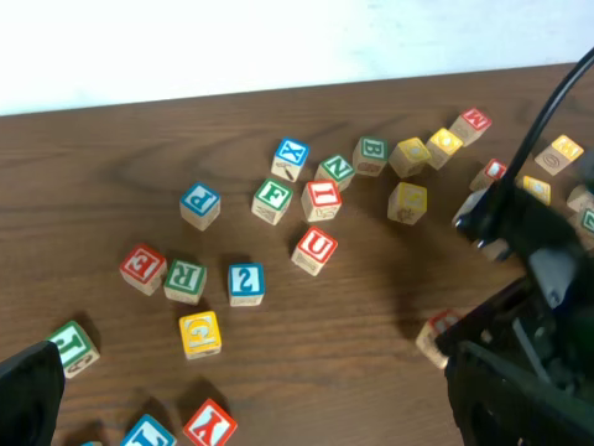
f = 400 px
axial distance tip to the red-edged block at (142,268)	226 mm.
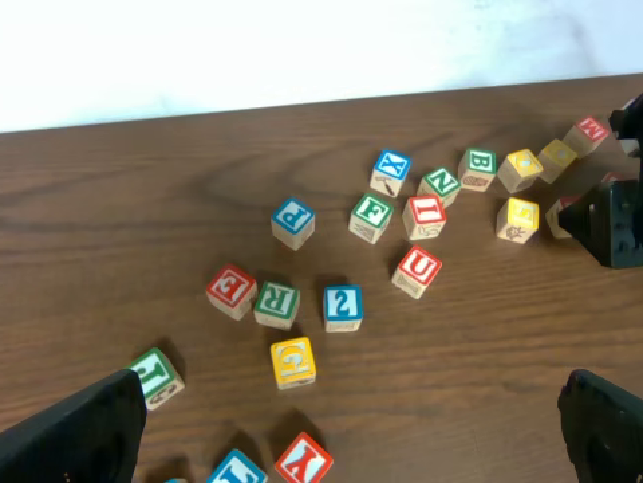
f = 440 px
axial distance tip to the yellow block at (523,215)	312 mm.
